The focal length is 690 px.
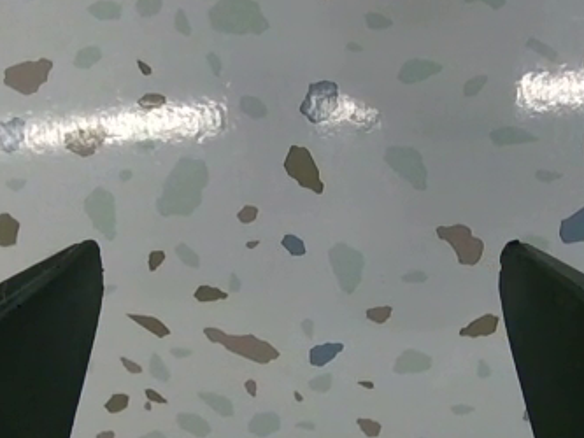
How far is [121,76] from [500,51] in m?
0.130

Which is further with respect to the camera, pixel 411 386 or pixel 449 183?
pixel 411 386

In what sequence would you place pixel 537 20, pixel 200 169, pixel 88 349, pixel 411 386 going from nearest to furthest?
1. pixel 88 349
2. pixel 537 20
3. pixel 200 169
4. pixel 411 386

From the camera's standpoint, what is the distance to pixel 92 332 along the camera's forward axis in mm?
146

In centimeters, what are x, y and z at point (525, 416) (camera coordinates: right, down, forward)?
(9.3, 7.8, 27.6)

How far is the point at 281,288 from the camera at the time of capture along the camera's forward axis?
0.270 m

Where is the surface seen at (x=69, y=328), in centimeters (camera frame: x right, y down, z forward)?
(-4.2, 2.0, 13.1)

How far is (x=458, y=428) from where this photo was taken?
28.4 cm

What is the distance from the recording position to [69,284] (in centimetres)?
13.1

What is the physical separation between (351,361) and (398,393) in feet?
0.078

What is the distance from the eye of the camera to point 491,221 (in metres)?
0.243

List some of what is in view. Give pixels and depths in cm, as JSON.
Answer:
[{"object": "speckled tabletop", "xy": [309, 62], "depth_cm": 22.9}]

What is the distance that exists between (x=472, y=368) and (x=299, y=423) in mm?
77

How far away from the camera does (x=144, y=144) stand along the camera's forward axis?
0.831 feet

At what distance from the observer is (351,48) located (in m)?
0.225

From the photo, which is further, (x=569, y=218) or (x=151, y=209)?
(x=151, y=209)

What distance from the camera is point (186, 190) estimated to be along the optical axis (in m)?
0.258

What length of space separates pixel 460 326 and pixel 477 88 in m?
0.093
